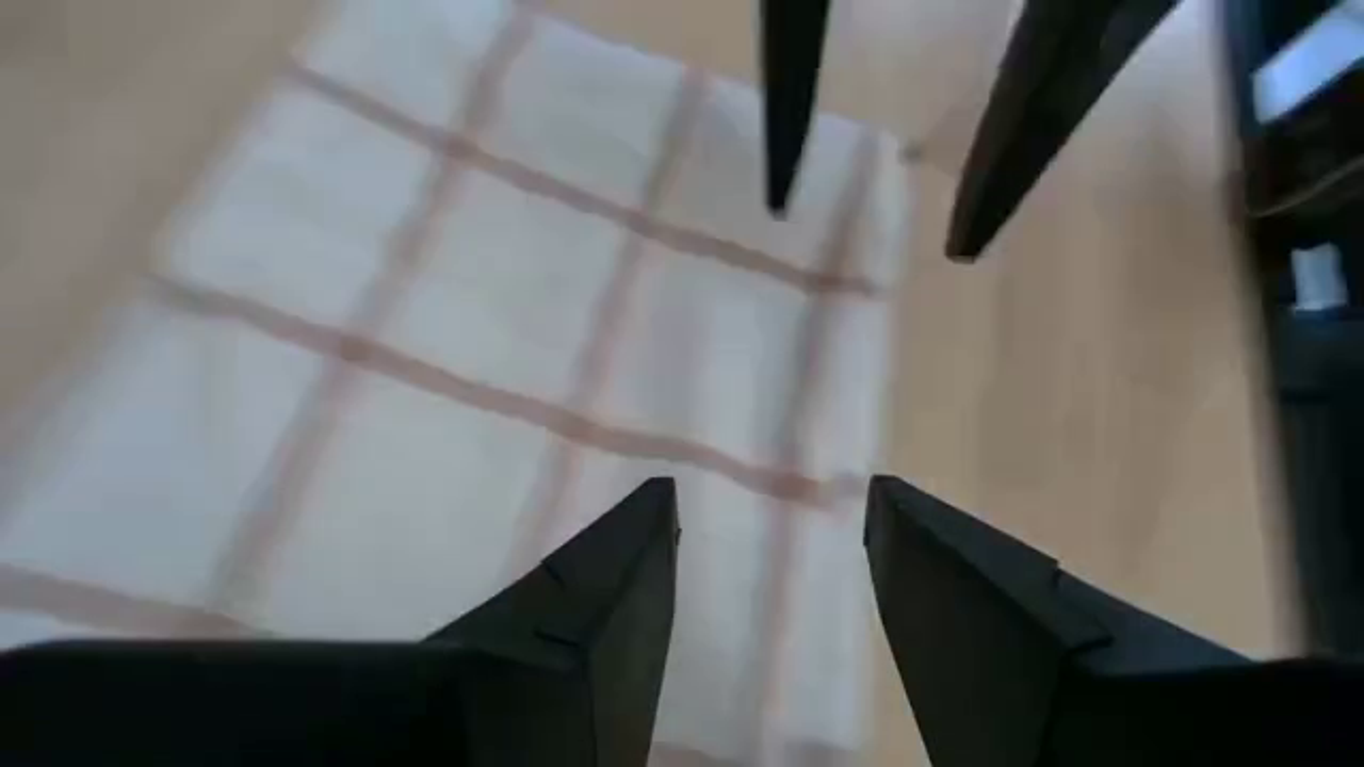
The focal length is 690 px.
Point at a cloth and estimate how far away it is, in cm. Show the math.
Position in the image: (484, 312)
Endpoints: (133, 300), (877, 437)
Span in pixels = √((877 − 133)² + (437 − 300)²) = 757 px
Real span ≈ 20.2 cm
Distance = focal length × real span / span in pixels = 690 × 20.2 / 757 = 18.4 cm
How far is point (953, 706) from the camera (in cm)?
7.5
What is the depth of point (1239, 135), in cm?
28.6
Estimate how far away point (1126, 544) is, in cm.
20.0
